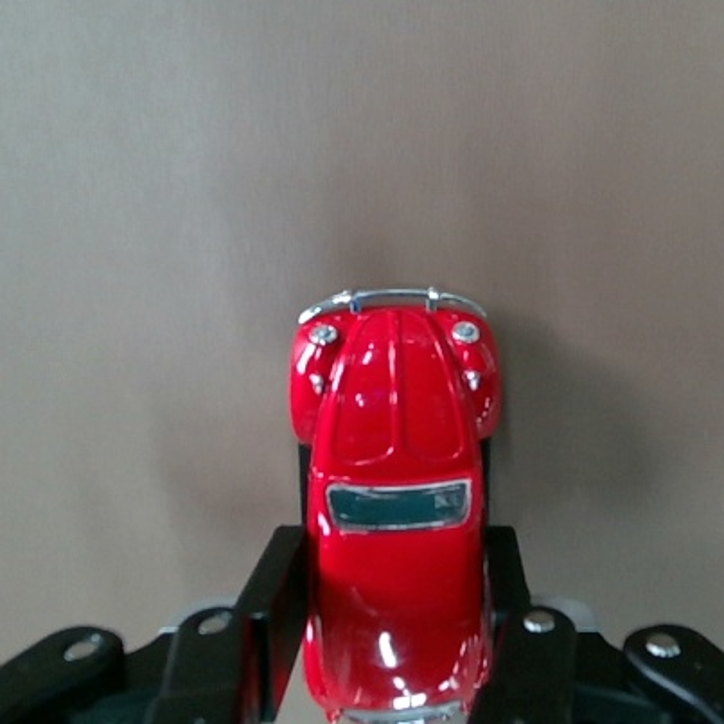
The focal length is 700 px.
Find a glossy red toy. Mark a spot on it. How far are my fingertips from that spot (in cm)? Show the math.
Where the fingertips would meet: pixel (393, 563), depth ≈ 16.4 cm
Glossy red toy: pixel (397, 392), depth ≈ 13.6 cm
Ahead = object depth − fingertip depth = 13.6 − 16.4 = -2.8 cm
Right of the fingertips ≈ 0.3 cm
Down from the fingertips ≈ -4.4 cm
Distance = √(ahead² + right² + down²) = √((-2.8)² + 0.3² + (-4.4)²) = 5.2 cm
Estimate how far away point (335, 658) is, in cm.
13.7
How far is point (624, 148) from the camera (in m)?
0.15
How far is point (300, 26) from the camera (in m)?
0.14
